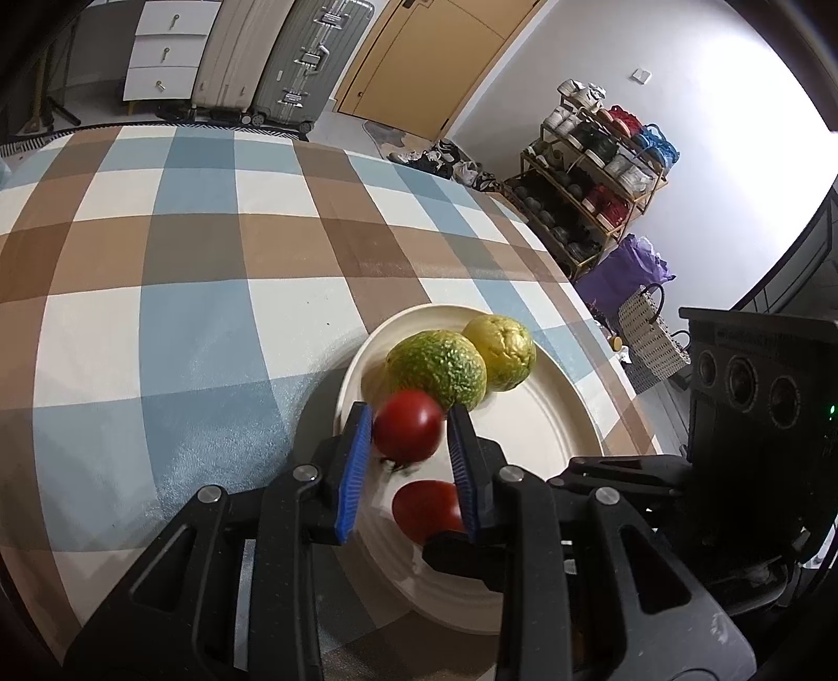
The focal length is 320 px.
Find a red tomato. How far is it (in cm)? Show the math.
Position in the image: (408, 424)
Edge pixels: (386, 458), (432, 398)
Size in pixels = √((432 − 386)² + (458 − 398)²) = 76 px
Real size ≈ 3.1 cm
Depth = focal length × real size / size in pixels = 320 × 3.1 / 76 = 13.1 cm
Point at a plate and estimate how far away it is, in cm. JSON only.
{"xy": [542, 424], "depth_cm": 21.7}
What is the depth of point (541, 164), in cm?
141.9
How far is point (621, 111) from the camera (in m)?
1.08
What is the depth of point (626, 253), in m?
1.16
